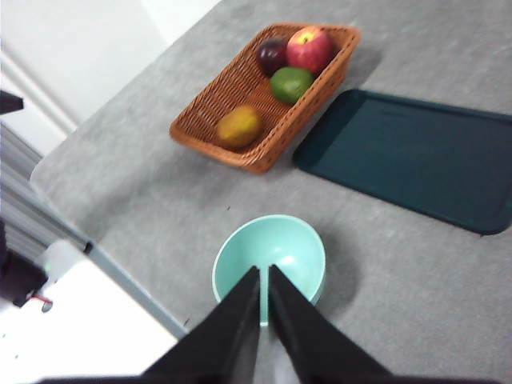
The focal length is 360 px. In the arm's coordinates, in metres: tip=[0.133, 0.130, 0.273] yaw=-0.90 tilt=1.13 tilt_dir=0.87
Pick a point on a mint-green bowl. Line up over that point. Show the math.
Mint-green bowl: at (282, 241)
Going straight down, the gripper lands: below the picture
Gap right in the picture ≈ -0.067 m
Gap up in the picture ≈ 0.171 m
Picture right, in the arm's axes = (cos(yaw), sin(yaw)) = (cos(-0.90), sin(-0.90)) = (0.622, -0.783)
Picture up, in the arm's axes = (-sin(yaw), cos(yaw)) = (0.783, 0.622)
Move = gap right × picture right + gap up × picture up = -0.067 × (0.622, -0.783) + 0.171 × (0.783, 0.622) = (0.092, 0.159) m
New position = tip + move = (0.133, 0.130) + (0.092, 0.159) = (0.225, 0.289) m
Length of the move = √(0.092² + 0.159²) = 0.184 m
Lined up before moving (within 0.02 m)? 0.184 ≥ 0.02, so no
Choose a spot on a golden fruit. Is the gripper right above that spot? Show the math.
Golden fruit: at (238, 126)
Going straight down, the gripper lands: below the picture
Gap right in the picture ≈ -0.117 m
Gap up in the picture ≈ 0.357 m
Picture right, in the arm's axes = (cos(yaw), sin(yaw)) = (cos(-0.90), sin(-0.90)) = (0.622, -0.783)
Picture up, in the arm's axes = (-sin(yaw), cos(yaw)) = (0.783, 0.622)
Move = gap right × picture right + gap up × picture up = -0.117 × (0.622, -0.783) + 0.357 × (0.783, 0.622) = (0.207, 0.314) m
New position = tip + move = (0.133, 0.130) + (0.207, 0.314) = (0.340, 0.444) m
Length of the move = √(0.207² + 0.314²) = 0.376 m
Lined up (within 0.02 m)? 0.376 ≥ 0.02, so no
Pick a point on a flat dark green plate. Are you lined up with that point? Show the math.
Flat dark green plate: at (409, 156)
Going straight down, the gripper lands: below the picture
Gap right in the picture ≈ 0.094 m
Gap up in the picture ≈ 0.270 m
Picture right, in the arm's axes = (cos(yaw), sin(yaw)) = (cos(-0.90), sin(-0.90)) = (0.622, -0.783)
Picture up, in the arm's axes = (-sin(yaw), cos(yaw)) = (0.783, 0.622)
Move = gap right × picture right + gap up × picture up = 0.094 × (0.622, -0.783) + 0.270 × (0.783, 0.622) = (0.270, 0.094) m
New position = tip + move = (0.133, 0.130) + (0.270, 0.094) = (0.403, 0.224) m
Length of the move = √(0.270² + 0.094²) = 0.286 m
Lined up (within 0.02 m)? 0.286 ≥ 0.02, so no
